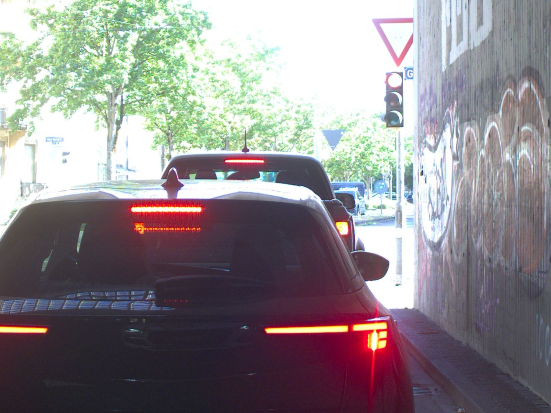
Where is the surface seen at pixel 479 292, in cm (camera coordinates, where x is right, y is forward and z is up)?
(180, 1182, -75)

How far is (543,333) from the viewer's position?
9083mm

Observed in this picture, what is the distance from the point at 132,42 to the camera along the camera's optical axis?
5403cm

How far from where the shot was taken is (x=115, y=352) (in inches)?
169

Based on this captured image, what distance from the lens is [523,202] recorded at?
32.3ft

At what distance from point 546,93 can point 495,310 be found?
2560 mm

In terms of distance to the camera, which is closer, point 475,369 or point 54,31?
point 475,369

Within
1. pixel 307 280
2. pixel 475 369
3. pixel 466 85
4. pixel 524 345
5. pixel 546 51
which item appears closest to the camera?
pixel 307 280

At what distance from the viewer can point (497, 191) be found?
11.1 m

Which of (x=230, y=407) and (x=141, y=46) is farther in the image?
(x=141, y=46)

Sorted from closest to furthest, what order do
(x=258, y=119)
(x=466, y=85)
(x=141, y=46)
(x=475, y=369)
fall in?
(x=475, y=369) → (x=466, y=85) → (x=141, y=46) → (x=258, y=119)

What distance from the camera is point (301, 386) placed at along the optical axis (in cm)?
434

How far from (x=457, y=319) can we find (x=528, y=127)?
3905 mm

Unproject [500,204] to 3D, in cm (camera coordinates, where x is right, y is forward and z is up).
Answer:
(182, 1087, 2)

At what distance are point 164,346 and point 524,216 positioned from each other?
6003 mm

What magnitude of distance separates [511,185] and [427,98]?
5316mm

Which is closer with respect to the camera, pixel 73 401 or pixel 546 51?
pixel 73 401

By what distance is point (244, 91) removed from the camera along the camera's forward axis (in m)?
68.8

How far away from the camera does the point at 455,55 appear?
13427 mm

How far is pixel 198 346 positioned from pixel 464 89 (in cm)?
876

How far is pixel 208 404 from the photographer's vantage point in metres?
4.30

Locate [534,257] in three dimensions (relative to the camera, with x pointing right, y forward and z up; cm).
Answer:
(182, 945, -36)

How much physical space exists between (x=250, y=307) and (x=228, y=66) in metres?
63.3
